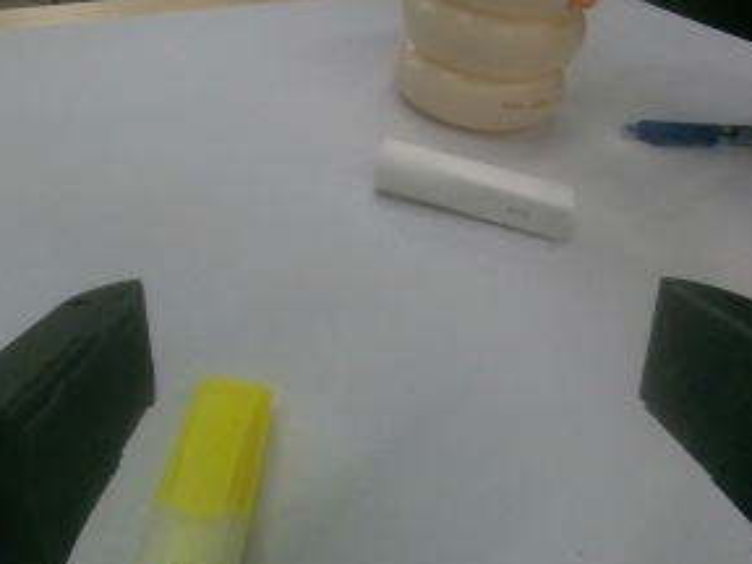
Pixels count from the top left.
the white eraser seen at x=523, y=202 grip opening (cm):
2.3
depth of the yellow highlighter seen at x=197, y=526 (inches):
5.3
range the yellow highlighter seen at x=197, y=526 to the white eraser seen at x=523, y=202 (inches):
7.3
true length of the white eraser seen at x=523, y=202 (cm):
8.6
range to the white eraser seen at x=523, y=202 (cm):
25.0
